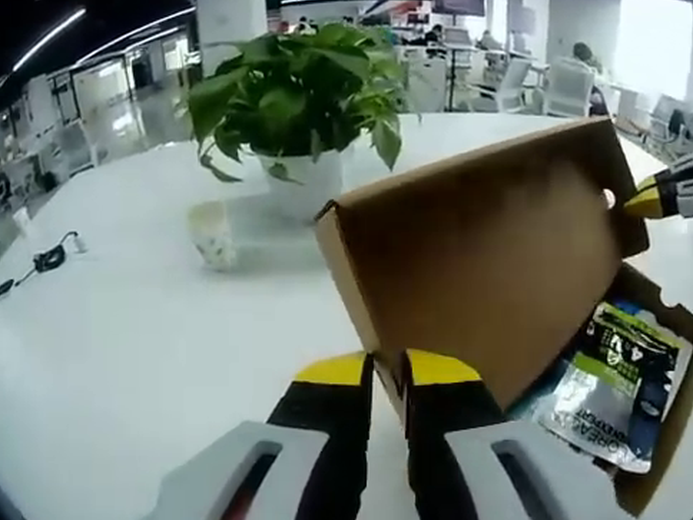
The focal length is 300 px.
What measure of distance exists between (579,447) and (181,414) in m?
0.36

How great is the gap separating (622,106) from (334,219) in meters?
5.24

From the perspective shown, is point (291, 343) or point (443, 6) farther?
point (443, 6)

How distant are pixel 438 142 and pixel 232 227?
0.54m

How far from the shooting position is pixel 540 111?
7.356 feet

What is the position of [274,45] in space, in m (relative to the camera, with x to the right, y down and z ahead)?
(-0.099, -0.262, 0.303)

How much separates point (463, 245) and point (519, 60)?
107.22 inches

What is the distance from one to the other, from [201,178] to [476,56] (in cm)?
486.1

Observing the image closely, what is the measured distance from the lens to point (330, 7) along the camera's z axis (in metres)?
4.43

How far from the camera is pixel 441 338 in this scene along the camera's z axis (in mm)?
153

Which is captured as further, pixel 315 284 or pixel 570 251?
pixel 315 284

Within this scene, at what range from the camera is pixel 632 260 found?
33.3 cm

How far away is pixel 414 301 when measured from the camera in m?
0.15

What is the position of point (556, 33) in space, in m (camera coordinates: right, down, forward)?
(4.070, -4.377, 3.638)

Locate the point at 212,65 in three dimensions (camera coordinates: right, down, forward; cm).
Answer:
(-234.8, -310.6, 394.1)

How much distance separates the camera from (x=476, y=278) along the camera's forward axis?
16.0cm

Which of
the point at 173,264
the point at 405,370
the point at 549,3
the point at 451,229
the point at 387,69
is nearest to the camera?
the point at 405,370

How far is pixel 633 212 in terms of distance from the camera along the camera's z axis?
20.2cm

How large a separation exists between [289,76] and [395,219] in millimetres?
276

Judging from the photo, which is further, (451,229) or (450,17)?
(450,17)

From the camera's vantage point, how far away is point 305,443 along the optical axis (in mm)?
64

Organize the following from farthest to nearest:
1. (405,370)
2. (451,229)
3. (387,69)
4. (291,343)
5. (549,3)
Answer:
1. (549,3)
2. (387,69)
3. (291,343)
4. (451,229)
5. (405,370)

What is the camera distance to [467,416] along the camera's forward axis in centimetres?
6.9
